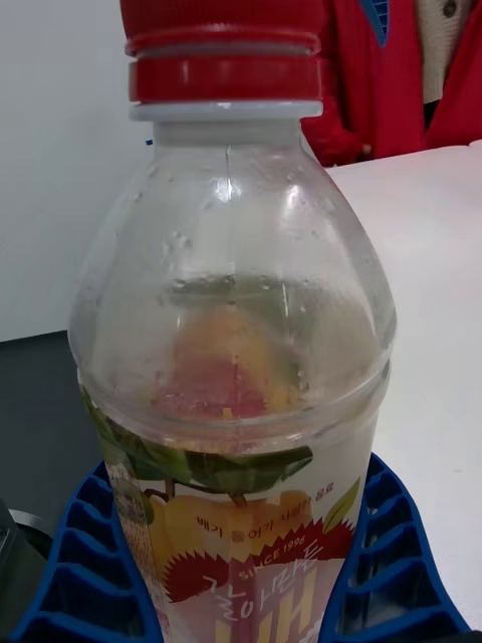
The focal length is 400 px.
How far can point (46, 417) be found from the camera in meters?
1.447

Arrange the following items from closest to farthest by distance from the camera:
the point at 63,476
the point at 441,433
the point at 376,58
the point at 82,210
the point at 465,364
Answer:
the point at 441,433
the point at 465,364
the point at 376,58
the point at 63,476
the point at 82,210

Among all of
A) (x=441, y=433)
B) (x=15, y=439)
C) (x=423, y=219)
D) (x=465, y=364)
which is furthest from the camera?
(x=15, y=439)

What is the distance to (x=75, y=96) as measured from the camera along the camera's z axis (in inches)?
50.52

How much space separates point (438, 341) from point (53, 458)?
4.262ft

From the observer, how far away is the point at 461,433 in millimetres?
238

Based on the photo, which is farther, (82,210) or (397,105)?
(82,210)

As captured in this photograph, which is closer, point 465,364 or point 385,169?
point 465,364

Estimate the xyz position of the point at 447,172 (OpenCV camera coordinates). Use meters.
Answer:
(0.368, -0.266, 0.683)

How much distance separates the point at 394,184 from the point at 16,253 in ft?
4.778

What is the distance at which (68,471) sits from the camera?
4.036 feet

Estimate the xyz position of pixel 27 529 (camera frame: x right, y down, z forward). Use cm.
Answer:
(-19.0, 18.7, 35.5)

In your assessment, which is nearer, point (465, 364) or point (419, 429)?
point (419, 429)

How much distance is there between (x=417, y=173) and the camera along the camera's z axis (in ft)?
2.313

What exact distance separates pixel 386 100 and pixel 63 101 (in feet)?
3.415

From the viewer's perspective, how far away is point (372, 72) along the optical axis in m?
0.772

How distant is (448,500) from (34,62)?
1549 millimetres

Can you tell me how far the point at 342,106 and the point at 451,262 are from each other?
594mm

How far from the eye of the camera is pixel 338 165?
0.899 meters

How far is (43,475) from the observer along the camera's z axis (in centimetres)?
122.5

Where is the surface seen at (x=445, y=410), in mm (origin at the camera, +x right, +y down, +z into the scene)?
(136, 56, 255)

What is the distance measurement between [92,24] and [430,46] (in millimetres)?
983

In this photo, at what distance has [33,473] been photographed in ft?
4.056
